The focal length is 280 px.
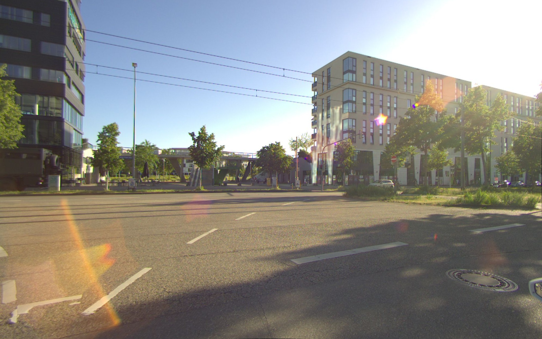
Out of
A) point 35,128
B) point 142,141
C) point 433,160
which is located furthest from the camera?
point 142,141

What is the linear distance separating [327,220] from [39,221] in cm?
808

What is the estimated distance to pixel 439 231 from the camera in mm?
7226

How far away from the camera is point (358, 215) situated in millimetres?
9506

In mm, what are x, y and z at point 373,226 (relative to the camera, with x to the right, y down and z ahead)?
(2808, 1468, 7739)

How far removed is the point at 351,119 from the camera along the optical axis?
180 ft

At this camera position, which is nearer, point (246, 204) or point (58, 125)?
point (246, 204)

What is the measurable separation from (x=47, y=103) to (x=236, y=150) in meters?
40.5

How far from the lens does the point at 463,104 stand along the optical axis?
2942 cm

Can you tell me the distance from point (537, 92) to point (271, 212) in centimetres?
1932

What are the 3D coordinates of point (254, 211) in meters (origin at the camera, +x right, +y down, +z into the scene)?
(-0.69, 1.40, 10.10)

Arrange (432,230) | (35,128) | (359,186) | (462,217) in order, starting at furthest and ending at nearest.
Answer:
(35,128)
(359,186)
(462,217)
(432,230)

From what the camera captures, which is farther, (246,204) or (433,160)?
(433,160)

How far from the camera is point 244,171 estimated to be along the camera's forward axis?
7810 centimetres

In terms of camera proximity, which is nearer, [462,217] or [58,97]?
[462,217]

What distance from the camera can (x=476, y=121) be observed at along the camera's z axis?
2905cm

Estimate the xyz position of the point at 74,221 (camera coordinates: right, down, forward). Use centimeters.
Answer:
(-539, 131, 755)

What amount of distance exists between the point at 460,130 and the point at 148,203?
99.6 ft

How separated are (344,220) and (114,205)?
8.90 meters

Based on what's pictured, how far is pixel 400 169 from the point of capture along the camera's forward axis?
60233 mm

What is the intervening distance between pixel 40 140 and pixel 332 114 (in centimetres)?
4879

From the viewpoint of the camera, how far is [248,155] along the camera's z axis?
7105 cm

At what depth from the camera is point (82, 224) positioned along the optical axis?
23.9ft
